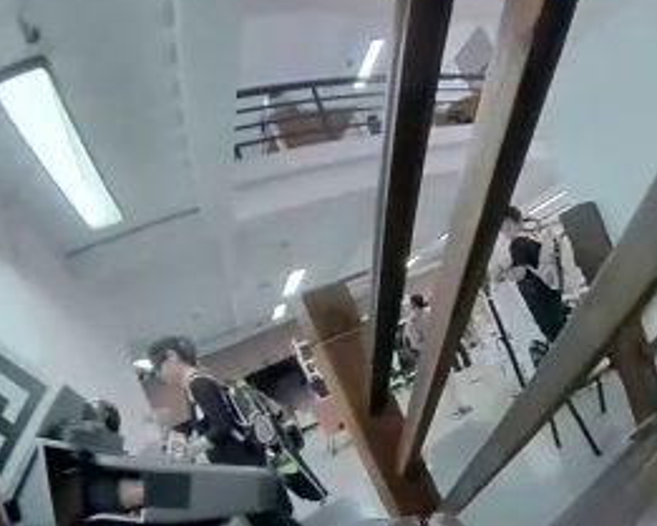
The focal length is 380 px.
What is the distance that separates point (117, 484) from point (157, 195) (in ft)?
9.368

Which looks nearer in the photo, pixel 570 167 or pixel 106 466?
pixel 106 466

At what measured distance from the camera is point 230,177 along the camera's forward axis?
255.4 cm

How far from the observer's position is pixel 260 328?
4380 millimetres

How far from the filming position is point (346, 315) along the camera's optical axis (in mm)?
1181

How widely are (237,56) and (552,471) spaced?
2798 millimetres

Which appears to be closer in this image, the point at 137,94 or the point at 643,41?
the point at 643,41

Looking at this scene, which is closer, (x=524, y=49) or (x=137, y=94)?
(x=524, y=49)

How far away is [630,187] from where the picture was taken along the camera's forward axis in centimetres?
146.1

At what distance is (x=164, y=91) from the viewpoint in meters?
1.932

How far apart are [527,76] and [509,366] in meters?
3.825

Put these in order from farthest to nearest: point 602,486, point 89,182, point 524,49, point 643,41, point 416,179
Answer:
point 89,182 → point 643,41 → point 602,486 → point 416,179 → point 524,49

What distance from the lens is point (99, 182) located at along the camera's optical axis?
1.765 m

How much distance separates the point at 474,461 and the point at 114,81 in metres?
2.124

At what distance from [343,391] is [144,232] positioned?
8.489 feet

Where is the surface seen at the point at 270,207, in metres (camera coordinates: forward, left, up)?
(3.157, 0.471, 0.449)

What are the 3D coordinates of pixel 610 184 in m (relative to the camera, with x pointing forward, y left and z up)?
(1.578, -1.388, 0.449)

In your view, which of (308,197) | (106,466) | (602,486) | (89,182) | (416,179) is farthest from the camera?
(308,197)

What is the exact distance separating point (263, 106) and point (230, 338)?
8.061ft

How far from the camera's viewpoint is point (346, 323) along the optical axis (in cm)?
117.5

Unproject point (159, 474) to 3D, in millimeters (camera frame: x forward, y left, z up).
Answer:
(190, 99, -112)

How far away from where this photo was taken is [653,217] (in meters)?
0.237

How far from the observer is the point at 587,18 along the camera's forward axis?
57.91 inches
